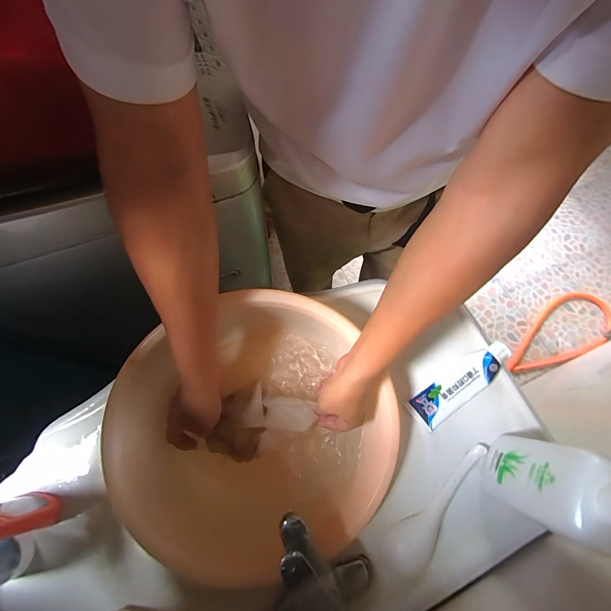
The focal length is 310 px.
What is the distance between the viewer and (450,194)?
26.7 cm

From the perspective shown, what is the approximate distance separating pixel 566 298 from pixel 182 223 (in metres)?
1.667

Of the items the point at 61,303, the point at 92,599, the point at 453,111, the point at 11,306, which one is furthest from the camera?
the point at 61,303

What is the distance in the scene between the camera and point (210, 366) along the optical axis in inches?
14.88

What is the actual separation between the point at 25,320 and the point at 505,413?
824 mm

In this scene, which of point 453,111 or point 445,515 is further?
point 445,515

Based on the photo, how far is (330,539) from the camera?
408mm

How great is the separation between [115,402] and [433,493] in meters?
0.439

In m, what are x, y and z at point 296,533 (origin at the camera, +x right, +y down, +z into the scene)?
(-0.011, 0.282, 0.384)

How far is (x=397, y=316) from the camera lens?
0.326 m

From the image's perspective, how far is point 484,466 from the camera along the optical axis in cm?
44.7

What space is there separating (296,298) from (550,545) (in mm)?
446

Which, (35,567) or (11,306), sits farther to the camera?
(11,306)

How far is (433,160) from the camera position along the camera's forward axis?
30.1 cm

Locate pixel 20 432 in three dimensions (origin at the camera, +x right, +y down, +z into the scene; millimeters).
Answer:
(-471, 210, 512)

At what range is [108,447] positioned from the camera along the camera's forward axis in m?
0.374

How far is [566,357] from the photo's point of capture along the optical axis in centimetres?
125.7

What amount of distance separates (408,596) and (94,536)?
16.46 inches

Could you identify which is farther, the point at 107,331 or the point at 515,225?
the point at 107,331

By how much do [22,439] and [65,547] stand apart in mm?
201

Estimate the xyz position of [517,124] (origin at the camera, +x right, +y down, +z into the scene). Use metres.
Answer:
(0.144, -0.122, 0.209)

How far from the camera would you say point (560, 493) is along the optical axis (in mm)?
311

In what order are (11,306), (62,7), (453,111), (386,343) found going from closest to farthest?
1. (62,7)
2. (453,111)
3. (386,343)
4. (11,306)
